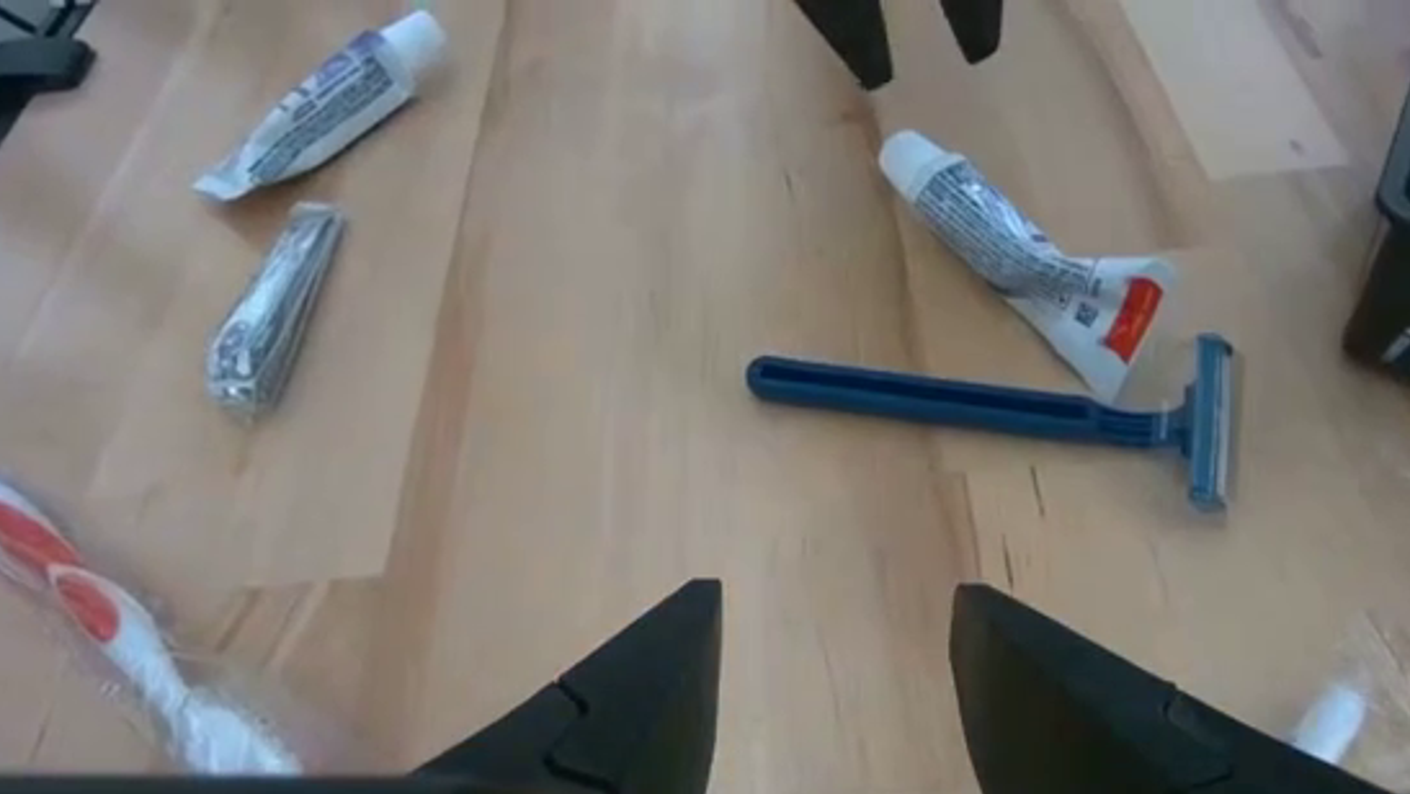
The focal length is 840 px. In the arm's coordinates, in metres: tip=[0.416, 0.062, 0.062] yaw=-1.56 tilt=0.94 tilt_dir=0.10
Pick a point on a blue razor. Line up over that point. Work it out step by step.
Blue razor: at (931, 400)
Where the gripper would land: (869, 757)
Gap right in the image ≈ 0.020 m
Gap up in the image ≈ 0.083 m
Image right, in the arm's axes = (cos(yaw), sin(yaw)) = (cos(-1.56), sin(-1.56)) = (0.011, -1.000)
Image up, in the arm's axes = (-sin(yaw), cos(yaw)) = (1.000, 0.011)
Move = gap right × image right + gap up × image up = 0.020 × (0.011, -1.000) + 0.083 × (1.000, 0.011) = (0.083, -0.019) m
Goal = tip + move = (0.416, 0.062) + (0.083, -0.019) = (0.499, 0.043) m
Distance to move = √(0.083² + (-0.019)²) = 0.085 m
Already lined up (within 0.02 m)? 0.085 ≥ 0.02, so no
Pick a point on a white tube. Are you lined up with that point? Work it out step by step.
White tube: at (359, 86)
Where the gripper would land: (869, 757)
Gap right in the image ≈ -0.161 m
Gap up in the image ≈ 0.223 m
Image right, in the arm's axes = (cos(yaw), sin(yaw)) = (cos(-1.56), sin(-1.56)) = (0.011, -1.000)
Image up, in the arm's axes = (-sin(yaw), cos(yaw)) = (1.000, 0.011)
Move = gap right × image right + gap up × image up = -0.161 × (0.011, -1.000) + 0.223 × (1.000, 0.011) = (0.221, 0.163) m
Goal = tip + move = (0.416, 0.062) + (0.221, 0.163) = (0.637, 0.225) m
Distance to move = √(0.221² + 0.163²) = 0.275 m
Lined up (within 0.02 m)? 0.275 ≥ 0.02, so no
